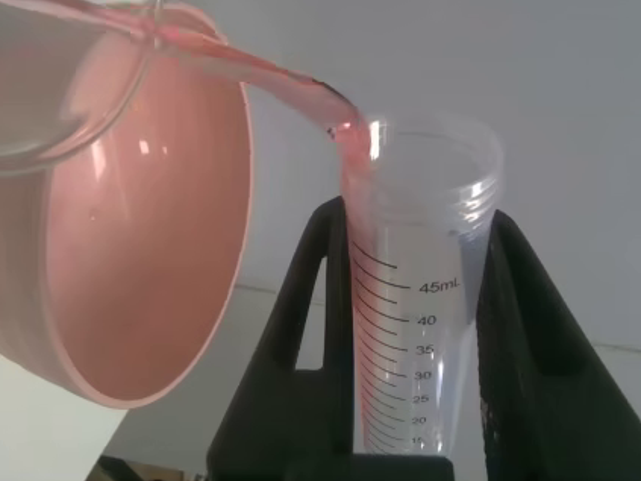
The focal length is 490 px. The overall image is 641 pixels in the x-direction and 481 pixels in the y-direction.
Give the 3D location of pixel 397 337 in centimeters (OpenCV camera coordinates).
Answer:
(1.9, 2.4, 11.9)

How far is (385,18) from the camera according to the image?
26.3cm

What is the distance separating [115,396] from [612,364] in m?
0.369

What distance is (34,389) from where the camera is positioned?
23.4 cm

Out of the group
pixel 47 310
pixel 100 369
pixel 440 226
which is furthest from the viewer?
pixel 100 369

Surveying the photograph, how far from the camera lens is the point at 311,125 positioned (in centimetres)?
31.4

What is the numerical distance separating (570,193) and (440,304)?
23.2cm

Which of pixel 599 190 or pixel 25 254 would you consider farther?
pixel 599 190

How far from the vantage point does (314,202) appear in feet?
1.149

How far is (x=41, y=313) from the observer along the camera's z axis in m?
0.129

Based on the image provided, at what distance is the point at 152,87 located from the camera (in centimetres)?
22.1

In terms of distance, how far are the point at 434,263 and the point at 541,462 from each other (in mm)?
52

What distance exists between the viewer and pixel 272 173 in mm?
344

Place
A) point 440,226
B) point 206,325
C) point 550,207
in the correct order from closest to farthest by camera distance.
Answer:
1. point 440,226
2. point 206,325
3. point 550,207

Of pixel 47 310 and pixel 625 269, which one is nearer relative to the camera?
pixel 47 310

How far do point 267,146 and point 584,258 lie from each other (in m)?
0.230

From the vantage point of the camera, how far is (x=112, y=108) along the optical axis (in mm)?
213

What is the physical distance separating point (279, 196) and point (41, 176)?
235 mm

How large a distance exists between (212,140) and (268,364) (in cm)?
18.0

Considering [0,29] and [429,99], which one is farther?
[429,99]

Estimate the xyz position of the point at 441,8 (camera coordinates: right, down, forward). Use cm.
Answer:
(6.4, -12.2, 25.3)

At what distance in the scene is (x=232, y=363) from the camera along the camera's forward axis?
479 mm

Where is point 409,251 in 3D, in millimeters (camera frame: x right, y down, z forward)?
(20, 2, 109)
